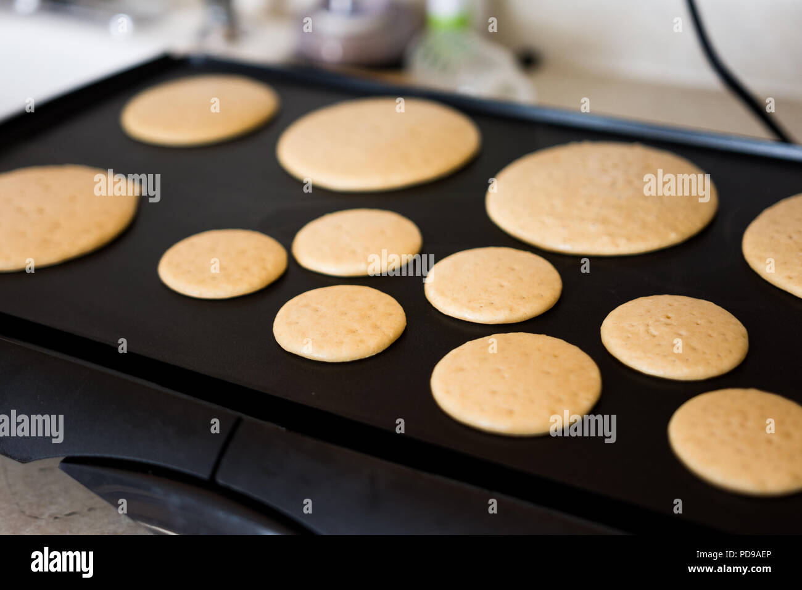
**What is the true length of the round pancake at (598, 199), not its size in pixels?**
Around 115 mm, longest side.

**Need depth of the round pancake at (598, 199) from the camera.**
Estimated at 554 mm.

